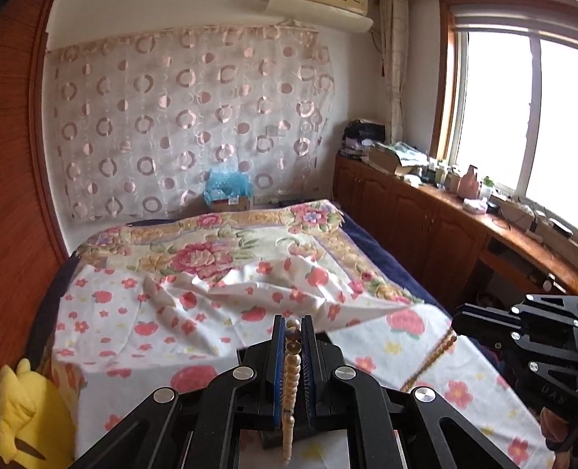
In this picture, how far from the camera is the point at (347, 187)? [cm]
approximately 219.2cm

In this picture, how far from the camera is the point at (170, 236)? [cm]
approximately 120.3cm

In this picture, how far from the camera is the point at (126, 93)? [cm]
approximately 137.8cm

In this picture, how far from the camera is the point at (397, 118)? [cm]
approximately 186.4cm

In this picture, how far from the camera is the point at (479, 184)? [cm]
approximately 128.4cm

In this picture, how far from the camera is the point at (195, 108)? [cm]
approximately 165.9cm

